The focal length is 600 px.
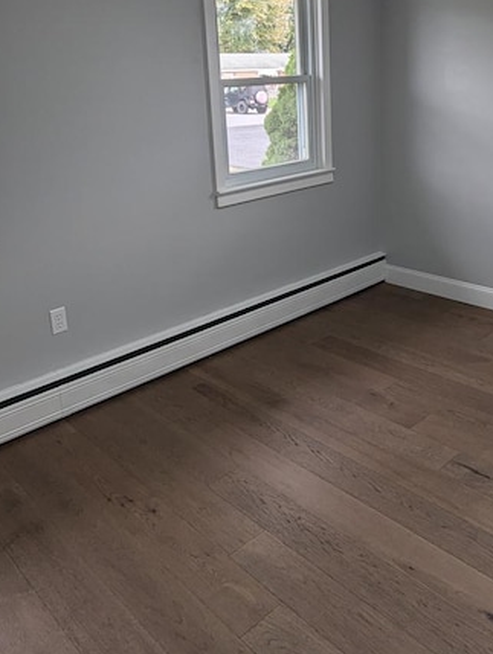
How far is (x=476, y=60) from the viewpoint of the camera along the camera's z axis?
10.9 ft

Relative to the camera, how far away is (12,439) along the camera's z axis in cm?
284

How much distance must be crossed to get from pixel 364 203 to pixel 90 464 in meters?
2.53

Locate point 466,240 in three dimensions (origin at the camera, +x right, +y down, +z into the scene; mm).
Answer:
(1450, -584, 3805)

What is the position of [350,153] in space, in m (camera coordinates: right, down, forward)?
(0.71, -1.20, 3.89)

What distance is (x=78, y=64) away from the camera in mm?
2556

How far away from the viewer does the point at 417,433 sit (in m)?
2.68

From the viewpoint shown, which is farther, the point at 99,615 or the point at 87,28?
the point at 87,28

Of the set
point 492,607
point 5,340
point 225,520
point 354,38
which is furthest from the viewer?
point 354,38

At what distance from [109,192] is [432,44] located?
2.27 metres

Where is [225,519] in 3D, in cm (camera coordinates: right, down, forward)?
(-7, 66, 231)

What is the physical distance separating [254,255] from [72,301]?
3.73 ft

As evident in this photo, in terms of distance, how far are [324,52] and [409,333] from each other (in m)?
1.81

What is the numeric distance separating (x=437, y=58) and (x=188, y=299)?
2.18 meters

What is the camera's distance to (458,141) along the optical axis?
360cm

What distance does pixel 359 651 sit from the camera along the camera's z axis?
180 cm

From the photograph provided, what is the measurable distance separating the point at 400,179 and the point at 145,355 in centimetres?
216

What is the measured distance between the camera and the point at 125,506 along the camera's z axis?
2411 millimetres

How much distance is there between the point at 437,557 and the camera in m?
2.07

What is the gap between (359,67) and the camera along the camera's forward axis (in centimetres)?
372

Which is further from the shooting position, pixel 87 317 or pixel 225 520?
pixel 87 317

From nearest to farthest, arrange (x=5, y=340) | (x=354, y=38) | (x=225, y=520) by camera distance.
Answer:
(x=225, y=520) → (x=5, y=340) → (x=354, y=38)

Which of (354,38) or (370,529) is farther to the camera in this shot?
(354,38)
